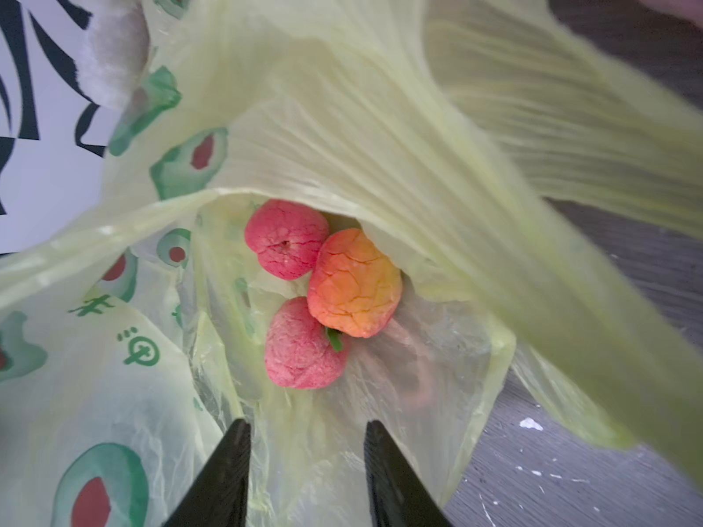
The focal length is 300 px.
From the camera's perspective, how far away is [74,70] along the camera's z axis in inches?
16.33

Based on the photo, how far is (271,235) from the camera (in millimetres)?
197

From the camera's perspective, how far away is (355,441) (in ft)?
0.717

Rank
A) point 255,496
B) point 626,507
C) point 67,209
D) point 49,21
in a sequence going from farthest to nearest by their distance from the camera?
1. point 67,209
2. point 49,21
3. point 255,496
4. point 626,507

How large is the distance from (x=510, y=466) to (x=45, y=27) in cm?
71.8

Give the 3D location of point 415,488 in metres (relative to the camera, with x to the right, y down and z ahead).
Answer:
(0.014, 0.046, 0.067)

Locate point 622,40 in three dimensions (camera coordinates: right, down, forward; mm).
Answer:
(107, -83, 134)

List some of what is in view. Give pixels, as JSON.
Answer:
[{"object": "green bag", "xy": [365, 136]}]

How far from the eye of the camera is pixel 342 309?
172mm

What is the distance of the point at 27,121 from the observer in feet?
1.272

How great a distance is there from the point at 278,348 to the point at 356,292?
2.83 inches

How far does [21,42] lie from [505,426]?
69.9cm

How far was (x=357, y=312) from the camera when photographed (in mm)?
173

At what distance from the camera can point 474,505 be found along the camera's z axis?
21.5cm

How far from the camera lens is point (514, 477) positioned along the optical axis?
0.644ft

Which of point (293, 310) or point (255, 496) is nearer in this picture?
point (293, 310)

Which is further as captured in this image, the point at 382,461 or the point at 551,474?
the point at 551,474

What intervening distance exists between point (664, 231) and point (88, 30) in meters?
0.471
